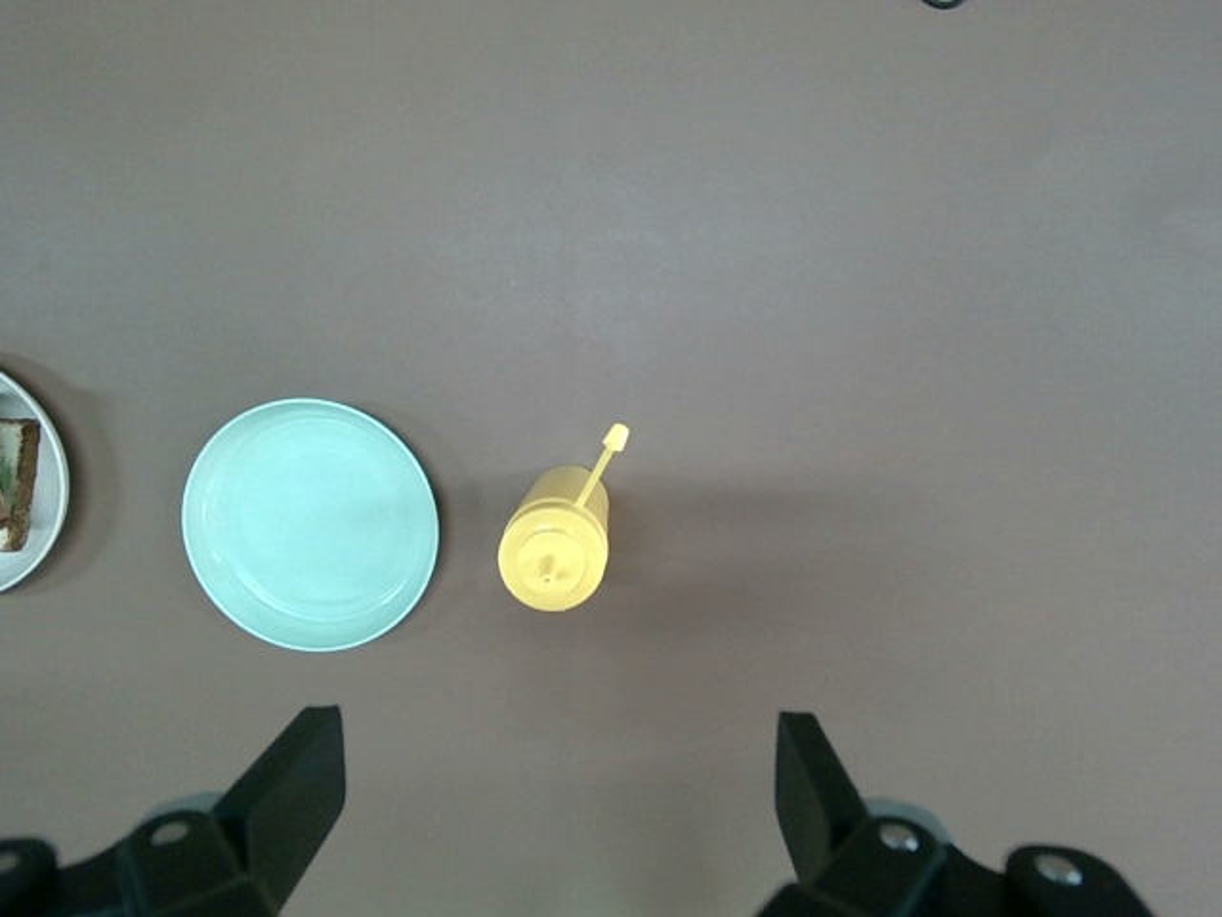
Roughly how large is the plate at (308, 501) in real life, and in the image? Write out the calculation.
True span ≈ 19.7 cm
Edge pixels: (182, 525), (438, 525)
Apparent span = 438 - 182 = 256 px
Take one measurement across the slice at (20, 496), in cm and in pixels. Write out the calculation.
True span ≈ 10.4 cm
Edge pixels: (20, 421), (20, 549)
Apparent span = 549 - 421 = 128 px
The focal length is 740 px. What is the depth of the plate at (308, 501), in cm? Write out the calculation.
Distance from the camera = focal length * true span / apparent span = 740 * 19.7 / 256 = 56.9 cm
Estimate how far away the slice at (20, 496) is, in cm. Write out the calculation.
Distance from the camera = focal length * true span / apparent span = 740 * 10.4 / 128 = 60.1 cm
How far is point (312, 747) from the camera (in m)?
0.135
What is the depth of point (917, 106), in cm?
54.1
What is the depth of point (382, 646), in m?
0.603
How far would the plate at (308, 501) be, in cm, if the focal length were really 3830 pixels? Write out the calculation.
Distance from the camera = focal length * true span / apparent span = 3830 * 19.7 / 256 = 294.7 cm
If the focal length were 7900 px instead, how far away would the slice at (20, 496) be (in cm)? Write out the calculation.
Distance from the camera = focal length * true span / apparent span = 7900 * 10.4 / 128 = 641.9 cm
